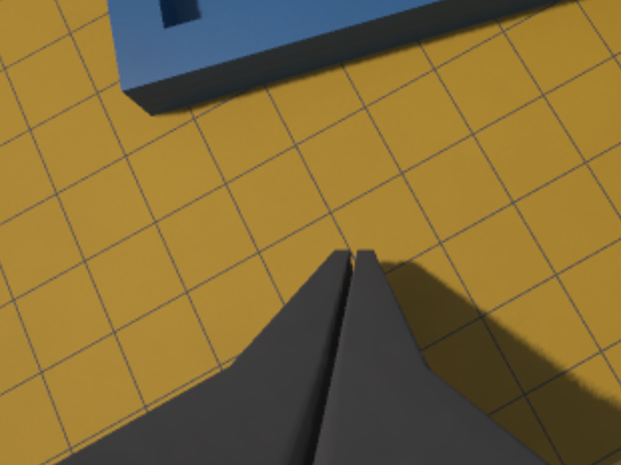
**What distance separates point (359, 113) from the camera (millimetres)?**
151mm

**What is the distance between the camera and point (473, 135) (millimetres)?**
146mm

**Checking: how far is point (81, 321) from my camera right now (millimetres)?**
154mm

**If I'm looking through this camera, how far away is point (101, 171) (millimetres)?**
158mm

